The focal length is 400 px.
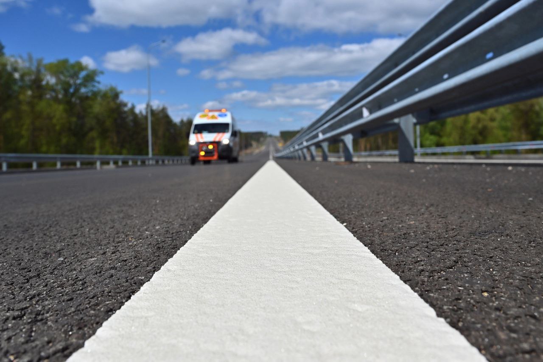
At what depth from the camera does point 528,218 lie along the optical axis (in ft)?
9.73

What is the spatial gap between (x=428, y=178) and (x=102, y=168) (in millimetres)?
19227

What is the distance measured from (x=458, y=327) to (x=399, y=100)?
25.4 ft

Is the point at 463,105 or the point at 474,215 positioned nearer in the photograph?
the point at 474,215

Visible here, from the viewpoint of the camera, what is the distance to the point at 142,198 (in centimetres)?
530

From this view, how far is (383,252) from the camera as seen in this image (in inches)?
84.5

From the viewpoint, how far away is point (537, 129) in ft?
180

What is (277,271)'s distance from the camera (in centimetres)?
181

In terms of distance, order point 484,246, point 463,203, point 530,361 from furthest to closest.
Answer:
point 463,203 → point 484,246 → point 530,361

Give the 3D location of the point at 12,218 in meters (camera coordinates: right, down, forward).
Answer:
(-2.50, 0.37, 3.88)

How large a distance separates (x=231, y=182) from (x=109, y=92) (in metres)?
76.8

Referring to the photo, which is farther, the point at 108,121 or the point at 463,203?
the point at 108,121

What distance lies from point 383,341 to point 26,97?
66.6 meters

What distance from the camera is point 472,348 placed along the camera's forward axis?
1.08 m

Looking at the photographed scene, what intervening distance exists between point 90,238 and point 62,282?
1.07 m

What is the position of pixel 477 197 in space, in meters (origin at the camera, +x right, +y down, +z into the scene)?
(2.12, 0.17, 4.13)

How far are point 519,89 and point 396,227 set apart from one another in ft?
16.9

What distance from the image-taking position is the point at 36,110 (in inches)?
2200

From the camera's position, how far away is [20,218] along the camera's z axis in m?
3.87

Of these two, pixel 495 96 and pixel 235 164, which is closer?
pixel 495 96

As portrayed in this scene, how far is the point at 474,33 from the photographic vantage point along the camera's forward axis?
5.16 m

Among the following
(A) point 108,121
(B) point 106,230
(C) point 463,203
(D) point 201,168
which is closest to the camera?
(B) point 106,230

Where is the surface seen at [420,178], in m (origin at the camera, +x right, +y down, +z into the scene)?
(2.44, -0.05, 6.56)
